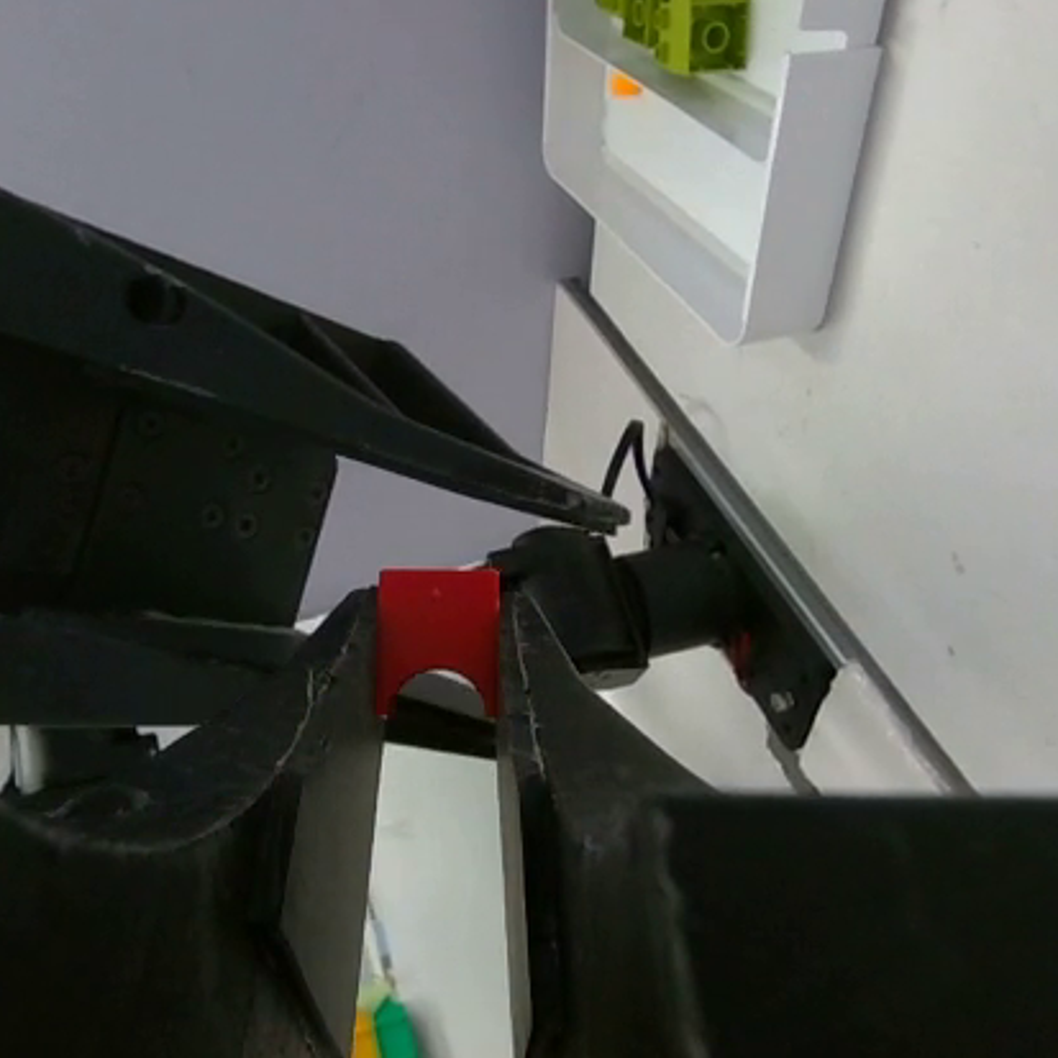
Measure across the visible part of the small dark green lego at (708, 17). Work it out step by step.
Real size ≈ 3.9 cm
Edges: (662, 17), (746, 17)
Size in pixels = 746 − 662 = 84 px
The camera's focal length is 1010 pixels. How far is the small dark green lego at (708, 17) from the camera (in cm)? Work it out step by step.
Distance = focal length × real size / size in pixels = 1010 × 3.9 / 84 = 46.9 cm
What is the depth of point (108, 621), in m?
0.160
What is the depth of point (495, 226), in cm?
74.3
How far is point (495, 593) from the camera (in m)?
0.134
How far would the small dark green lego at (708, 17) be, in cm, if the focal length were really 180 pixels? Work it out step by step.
Distance = focal length × real size / size in pixels = 180 × 3.9 / 84 = 8.4 cm
